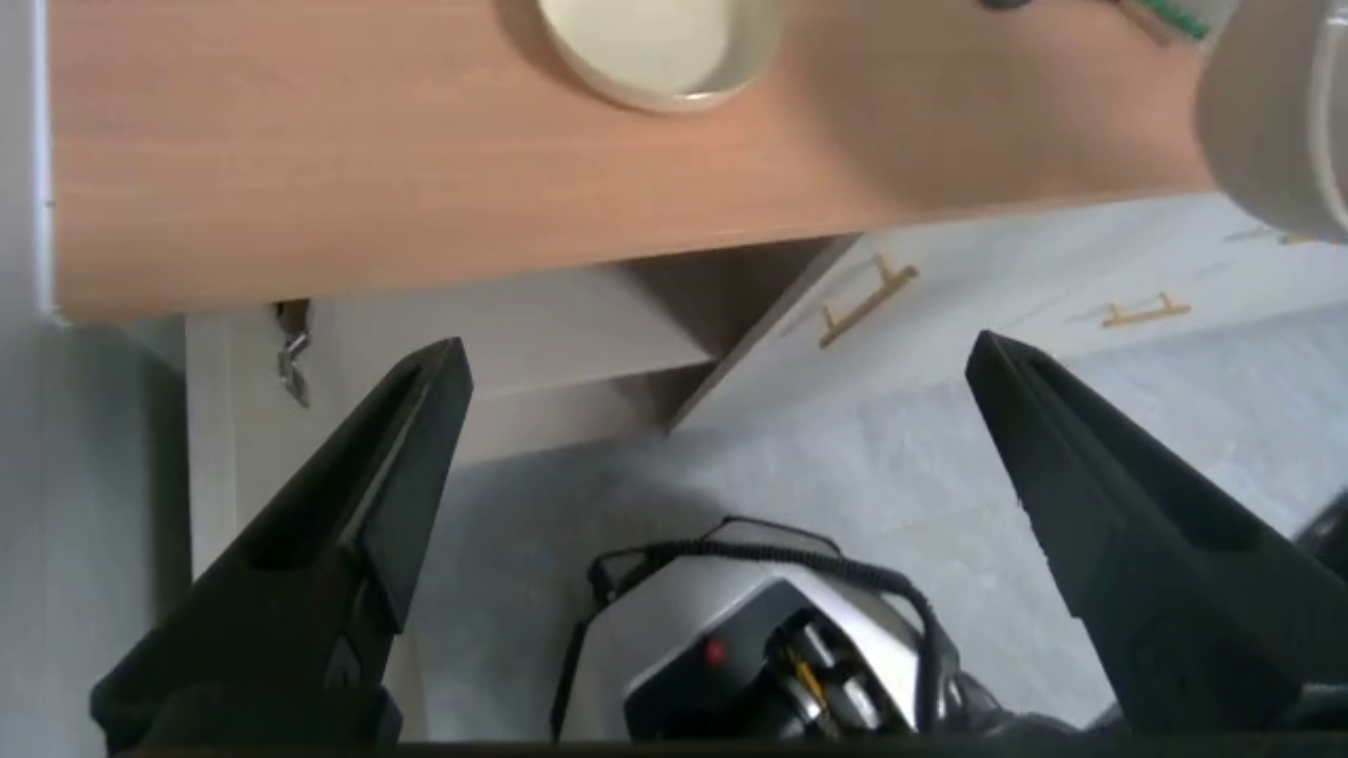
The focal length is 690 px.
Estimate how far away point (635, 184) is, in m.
0.374
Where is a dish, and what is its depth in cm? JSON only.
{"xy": [658, 43], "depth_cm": 40.2}
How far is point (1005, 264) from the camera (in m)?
0.607
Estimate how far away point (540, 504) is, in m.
1.084
